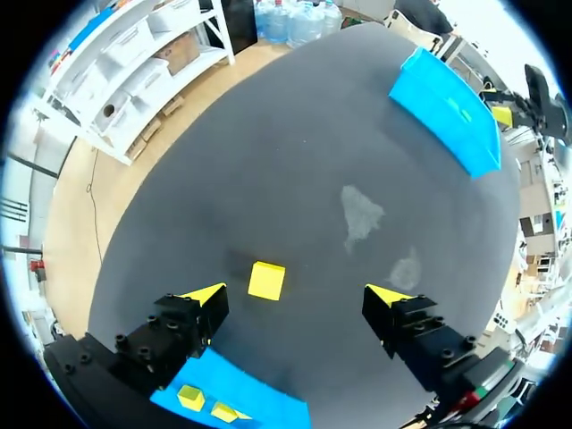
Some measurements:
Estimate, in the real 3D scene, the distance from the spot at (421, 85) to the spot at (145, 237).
The distance is about 44 centimeters.
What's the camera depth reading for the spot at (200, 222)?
I'd estimate 20 centimeters.
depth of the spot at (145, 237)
The depth is 19 centimeters.
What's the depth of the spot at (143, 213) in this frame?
Depth: 19 centimeters.
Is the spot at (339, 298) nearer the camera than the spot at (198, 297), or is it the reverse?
It looks like the spot at (198, 297) is nearer.
